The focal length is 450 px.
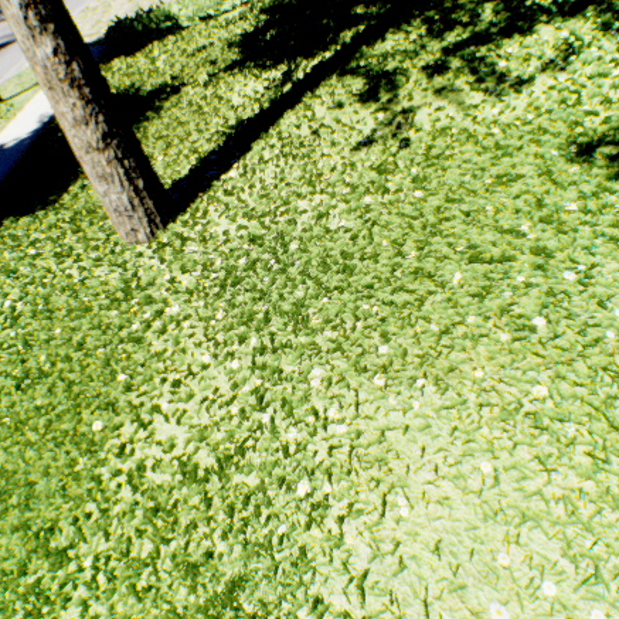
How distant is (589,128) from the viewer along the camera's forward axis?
4750 mm

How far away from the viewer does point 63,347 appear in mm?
4919

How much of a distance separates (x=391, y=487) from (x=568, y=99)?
4.75 meters

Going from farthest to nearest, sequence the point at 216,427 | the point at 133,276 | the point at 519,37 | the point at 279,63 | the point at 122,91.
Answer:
the point at 122,91, the point at 279,63, the point at 519,37, the point at 133,276, the point at 216,427

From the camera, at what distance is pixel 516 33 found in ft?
20.8

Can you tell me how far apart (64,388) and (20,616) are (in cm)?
188

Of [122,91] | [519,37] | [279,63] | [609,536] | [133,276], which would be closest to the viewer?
[609,536]

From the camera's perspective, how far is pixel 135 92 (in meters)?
9.49

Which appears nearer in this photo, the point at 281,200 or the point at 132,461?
the point at 132,461

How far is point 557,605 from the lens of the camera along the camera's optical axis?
2628mm

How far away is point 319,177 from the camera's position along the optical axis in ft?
18.2

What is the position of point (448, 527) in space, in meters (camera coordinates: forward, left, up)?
(2.97, -0.84, -1.31)

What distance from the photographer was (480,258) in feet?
13.4

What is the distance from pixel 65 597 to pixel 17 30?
4.76 metres

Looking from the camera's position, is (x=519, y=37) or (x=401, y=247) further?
(x=519, y=37)

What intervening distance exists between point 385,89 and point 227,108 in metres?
2.82

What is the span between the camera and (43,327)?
17.0 feet

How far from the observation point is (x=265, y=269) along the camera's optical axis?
15.6ft

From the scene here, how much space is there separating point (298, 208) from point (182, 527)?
3475mm

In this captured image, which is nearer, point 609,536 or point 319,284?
point 609,536

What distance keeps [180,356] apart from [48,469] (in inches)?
57.1

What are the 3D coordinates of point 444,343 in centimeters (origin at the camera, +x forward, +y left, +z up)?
(374, -106, -25)

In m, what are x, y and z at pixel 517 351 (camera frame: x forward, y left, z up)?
(3.53, -1.54, -0.30)
